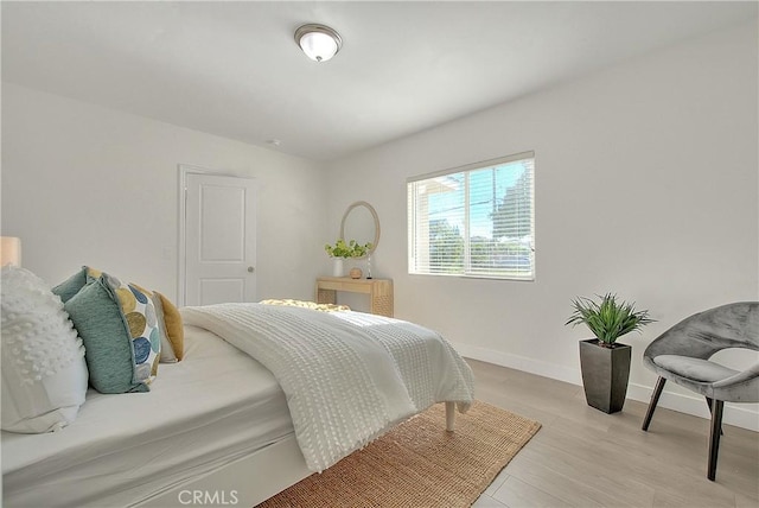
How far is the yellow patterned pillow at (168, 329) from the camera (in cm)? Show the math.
Edges: (164, 295), (176, 362)
True span ≈ 29.3 cm
Span in pixels = √((176 - 164)² + (362 - 295)²) = 68 px
Focal length ≈ 330 px
Distance = focal length · true span / span in pixels = 330 · 29.3 / 68 = 142.2 cm
